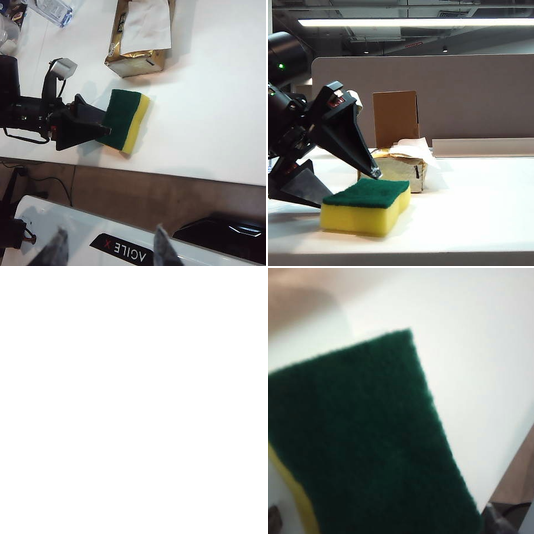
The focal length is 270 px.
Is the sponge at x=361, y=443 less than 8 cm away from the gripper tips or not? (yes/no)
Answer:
Yes.
